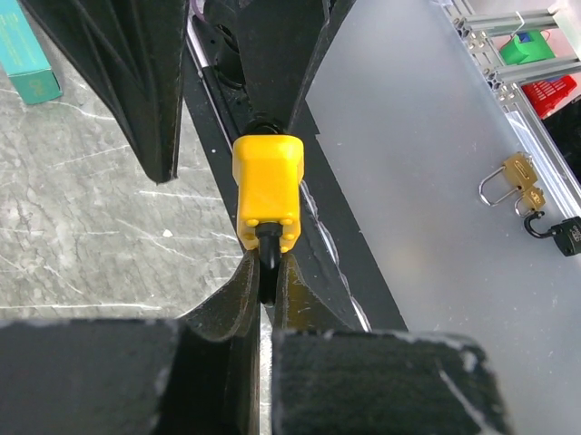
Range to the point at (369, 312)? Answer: 433 mm
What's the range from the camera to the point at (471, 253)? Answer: 511 mm
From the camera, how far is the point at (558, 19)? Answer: 738 mm
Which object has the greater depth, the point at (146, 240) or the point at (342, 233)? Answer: the point at (342, 233)
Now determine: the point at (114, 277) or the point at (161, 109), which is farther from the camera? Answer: the point at (114, 277)
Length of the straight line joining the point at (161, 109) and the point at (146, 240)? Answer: 302 mm
